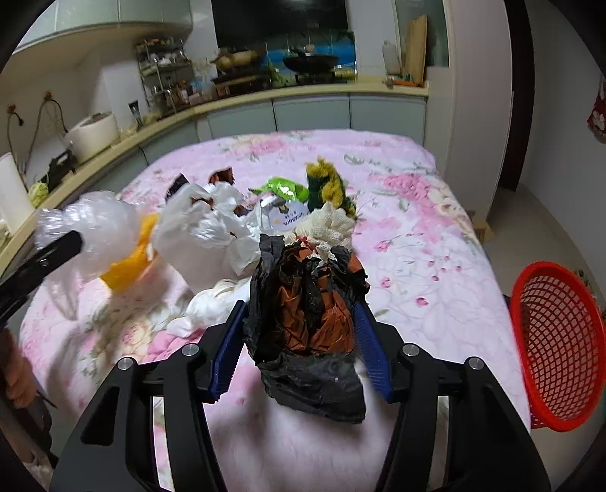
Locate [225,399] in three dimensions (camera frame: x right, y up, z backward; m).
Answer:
(-0.046, -0.092, -0.115)

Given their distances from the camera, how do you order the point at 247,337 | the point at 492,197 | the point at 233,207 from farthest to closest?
the point at 492,197
the point at 233,207
the point at 247,337

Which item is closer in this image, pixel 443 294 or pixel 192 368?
pixel 192 368

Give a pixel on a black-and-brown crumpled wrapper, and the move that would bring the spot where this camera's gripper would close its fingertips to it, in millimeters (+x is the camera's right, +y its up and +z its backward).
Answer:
(311, 326), offset (3, 5, 37)

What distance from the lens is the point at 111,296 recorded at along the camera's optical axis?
18.9 cm

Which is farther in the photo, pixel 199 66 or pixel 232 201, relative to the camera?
pixel 199 66

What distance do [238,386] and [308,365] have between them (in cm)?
7.4

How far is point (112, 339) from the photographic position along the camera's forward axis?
0.146 m

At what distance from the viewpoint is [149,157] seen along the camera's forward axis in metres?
0.745

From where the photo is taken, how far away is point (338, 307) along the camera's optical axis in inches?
3.75

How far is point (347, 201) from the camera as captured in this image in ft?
0.705

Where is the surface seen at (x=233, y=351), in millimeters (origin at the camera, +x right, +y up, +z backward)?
(-27, -41, -84)

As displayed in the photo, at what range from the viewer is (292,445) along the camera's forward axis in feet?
0.303

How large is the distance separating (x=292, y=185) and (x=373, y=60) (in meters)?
1.518

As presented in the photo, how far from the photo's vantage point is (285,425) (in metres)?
0.102

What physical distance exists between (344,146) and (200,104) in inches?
48.78

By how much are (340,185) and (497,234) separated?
1.525 metres

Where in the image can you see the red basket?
(557,341)

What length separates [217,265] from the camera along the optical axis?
147 millimetres

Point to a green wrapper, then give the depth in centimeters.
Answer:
(284,187), 25.3 centimeters

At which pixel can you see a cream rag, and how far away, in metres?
[330, 223], 0.173 metres
